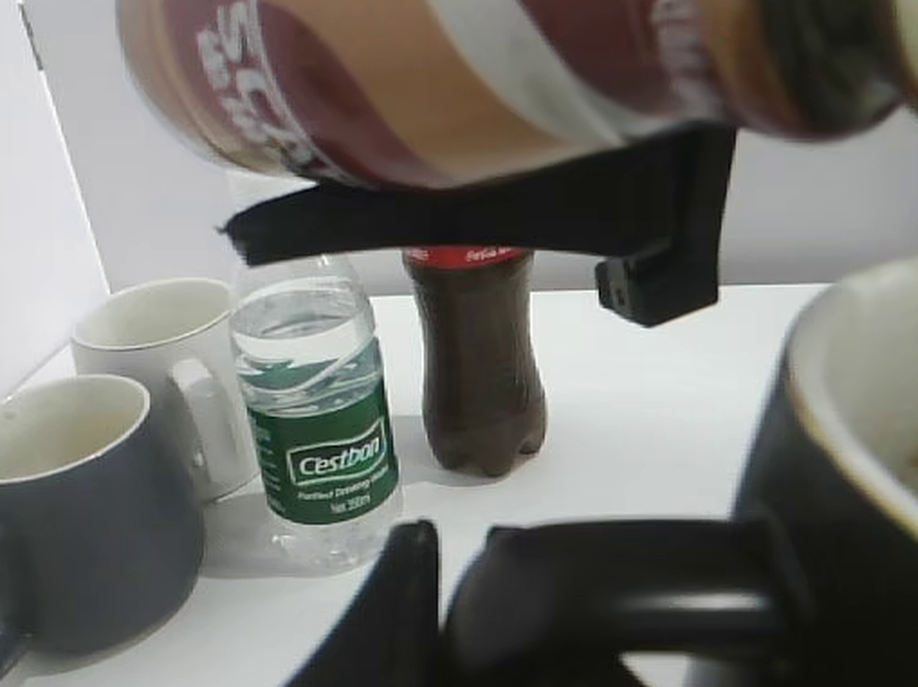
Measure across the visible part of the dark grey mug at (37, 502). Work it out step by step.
Real size: about 11.2 cm
Edge pixels: (5, 401), (87, 657)
Size in pixels = sqrt((87 - 5)^2 + (657 - 401)^2) = 269 px
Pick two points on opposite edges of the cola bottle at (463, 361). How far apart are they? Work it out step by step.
Real size: about 5.4 cm
Edge pixels: (424, 365), (534, 356)
Size in pixels = sqrt((534 - 424)^2 + (365 - 356)^2) = 110 px
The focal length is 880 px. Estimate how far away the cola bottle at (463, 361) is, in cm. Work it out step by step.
Depth = focal length * real size / size in pixels = 880 * 5.4 / 110 = 43.2 cm
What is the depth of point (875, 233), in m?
0.60
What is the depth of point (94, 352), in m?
0.41
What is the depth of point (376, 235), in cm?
16.2
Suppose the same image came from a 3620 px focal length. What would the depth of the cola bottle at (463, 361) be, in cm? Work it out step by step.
Depth = focal length * real size / size in pixels = 3620 * 5.4 / 110 = 177.7 cm
